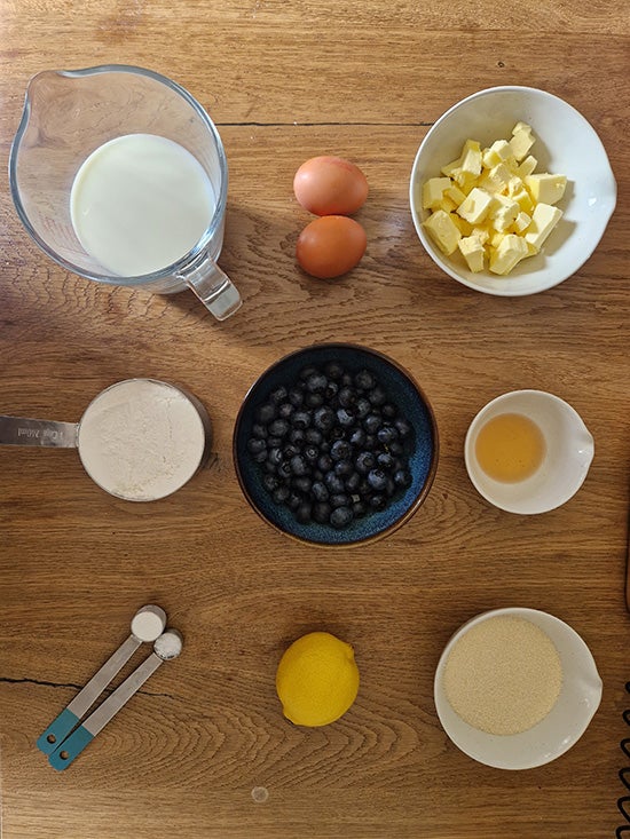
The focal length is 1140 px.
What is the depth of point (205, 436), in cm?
81.0
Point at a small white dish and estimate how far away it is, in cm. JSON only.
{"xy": [551, 155], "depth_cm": 82.2}
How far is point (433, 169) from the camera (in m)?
0.825
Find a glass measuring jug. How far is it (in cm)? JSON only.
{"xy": [101, 131], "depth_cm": 79.1}
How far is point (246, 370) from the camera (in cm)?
83.2
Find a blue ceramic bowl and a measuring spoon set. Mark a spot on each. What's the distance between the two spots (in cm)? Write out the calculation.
Blue ceramic bowl: at (394, 394), depth ≈ 82.5 cm
Measuring spoon set: at (76, 710), depth ≈ 83.9 cm
Gap across the image ≈ 33.0 cm
Depth gap = 83.9 - 82.5 = 1.4 cm
Total distance = √(gap across the image² + depth gap²) = √(33.0² + 1.4²) = 33.0 cm
